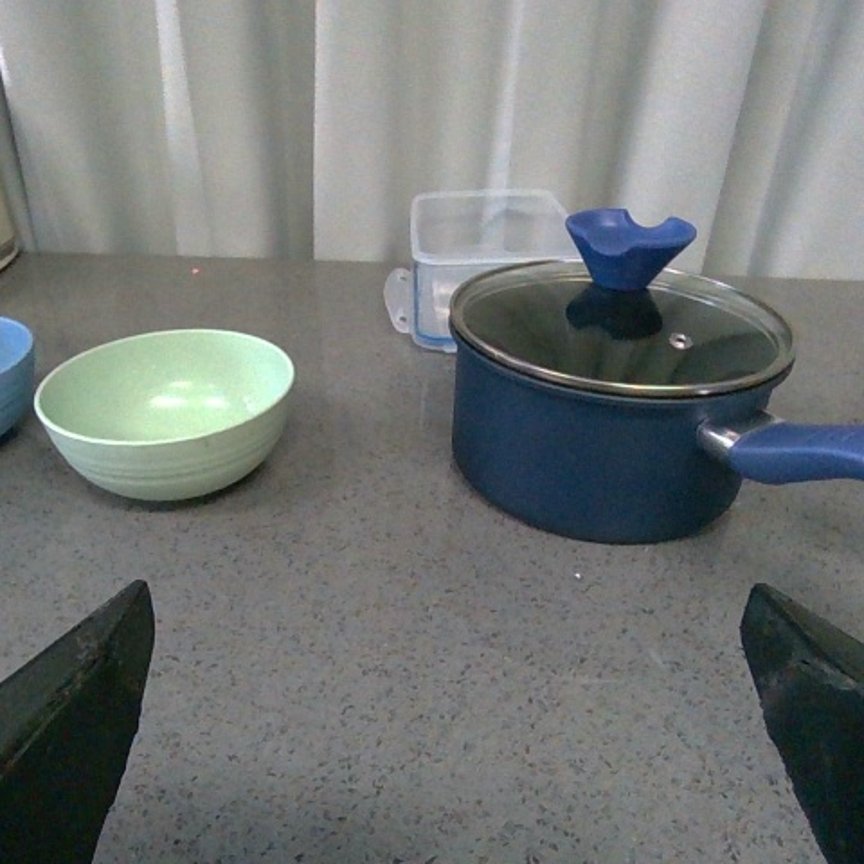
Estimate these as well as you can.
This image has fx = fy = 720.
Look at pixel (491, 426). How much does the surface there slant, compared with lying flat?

About 86°

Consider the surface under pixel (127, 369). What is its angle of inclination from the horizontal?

About 72°

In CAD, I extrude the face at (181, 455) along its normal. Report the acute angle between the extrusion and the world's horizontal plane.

About 13°

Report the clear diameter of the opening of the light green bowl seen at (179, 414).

About 0.123 m

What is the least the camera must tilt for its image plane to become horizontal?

About 60°

